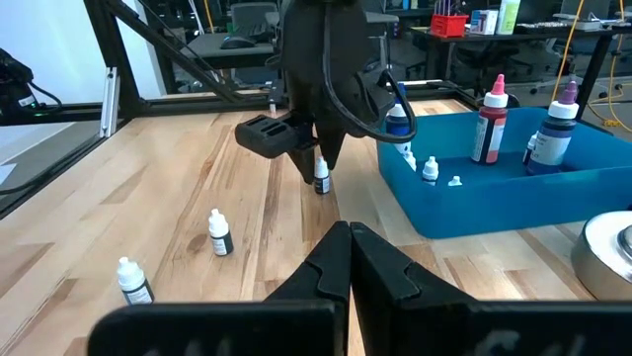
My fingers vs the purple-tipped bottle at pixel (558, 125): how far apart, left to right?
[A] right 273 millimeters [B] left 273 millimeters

[A]

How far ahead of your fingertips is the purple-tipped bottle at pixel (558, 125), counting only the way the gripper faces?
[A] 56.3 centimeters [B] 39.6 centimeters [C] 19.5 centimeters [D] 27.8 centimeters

[D]

